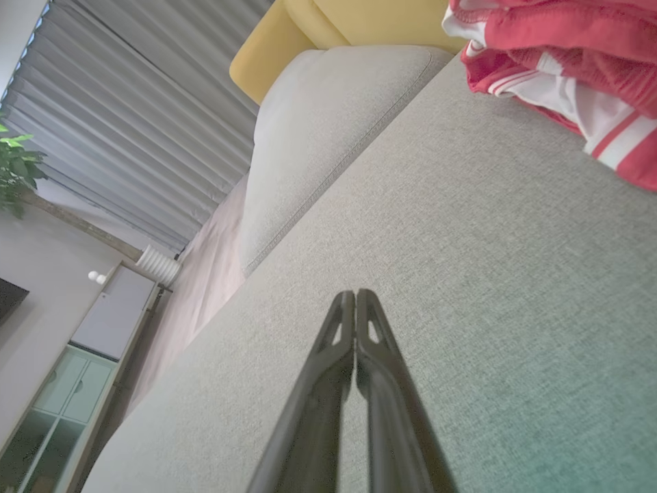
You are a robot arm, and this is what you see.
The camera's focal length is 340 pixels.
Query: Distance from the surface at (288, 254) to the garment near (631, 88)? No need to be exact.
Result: roughly 12 inches
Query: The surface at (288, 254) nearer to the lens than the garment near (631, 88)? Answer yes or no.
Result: no
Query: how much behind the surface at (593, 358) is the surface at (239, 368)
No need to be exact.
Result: roughly 7 inches
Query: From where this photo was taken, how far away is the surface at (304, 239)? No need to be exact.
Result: roughly 14 inches
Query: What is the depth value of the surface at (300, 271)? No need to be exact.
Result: roughly 13 inches
